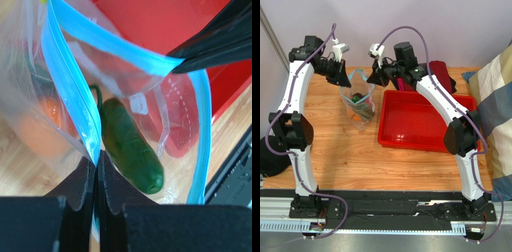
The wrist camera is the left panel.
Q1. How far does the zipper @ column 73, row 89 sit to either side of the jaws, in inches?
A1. Left: 0.5 inches.

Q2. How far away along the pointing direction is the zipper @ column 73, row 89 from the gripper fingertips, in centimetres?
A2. 0.9 centimetres.

